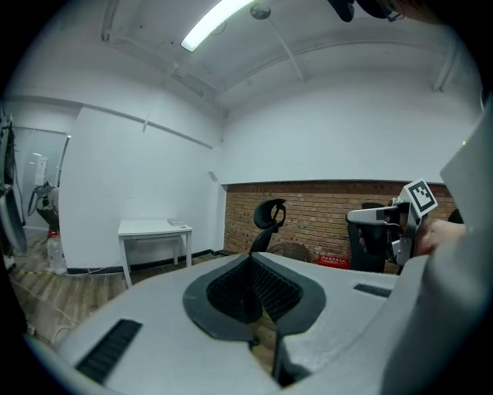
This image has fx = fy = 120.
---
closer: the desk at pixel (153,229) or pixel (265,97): desk at pixel (153,229)
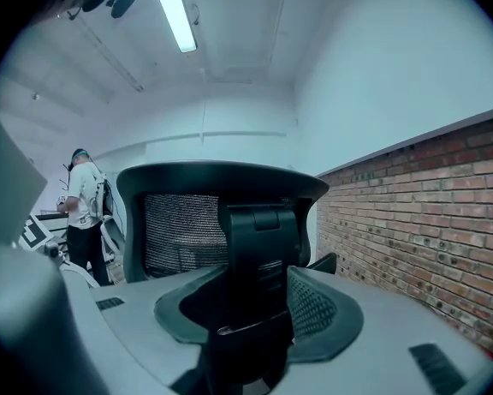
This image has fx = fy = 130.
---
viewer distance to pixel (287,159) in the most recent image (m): 1.81
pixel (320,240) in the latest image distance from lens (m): 1.47
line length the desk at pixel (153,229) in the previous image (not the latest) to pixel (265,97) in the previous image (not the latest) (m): 2.66
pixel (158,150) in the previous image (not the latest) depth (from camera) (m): 1.44
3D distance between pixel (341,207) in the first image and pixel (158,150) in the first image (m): 2.58
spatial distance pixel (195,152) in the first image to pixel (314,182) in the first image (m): 1.98
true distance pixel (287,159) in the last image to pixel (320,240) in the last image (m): 1.22
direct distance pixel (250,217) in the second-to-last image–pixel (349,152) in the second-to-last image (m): 1.65
